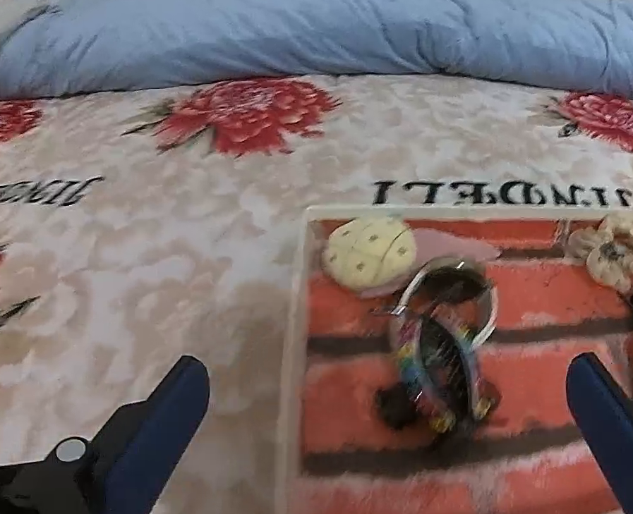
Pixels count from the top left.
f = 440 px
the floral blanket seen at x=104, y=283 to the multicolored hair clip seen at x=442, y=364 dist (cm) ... 26.0
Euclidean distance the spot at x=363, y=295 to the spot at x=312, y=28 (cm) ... 51.2
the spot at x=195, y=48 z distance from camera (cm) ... 64.4
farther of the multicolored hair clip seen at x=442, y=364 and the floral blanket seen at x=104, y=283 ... floral blanket
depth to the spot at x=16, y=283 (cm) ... 32.1
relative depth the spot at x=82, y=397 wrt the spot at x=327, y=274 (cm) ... -6.9
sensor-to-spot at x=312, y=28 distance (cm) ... 62.1
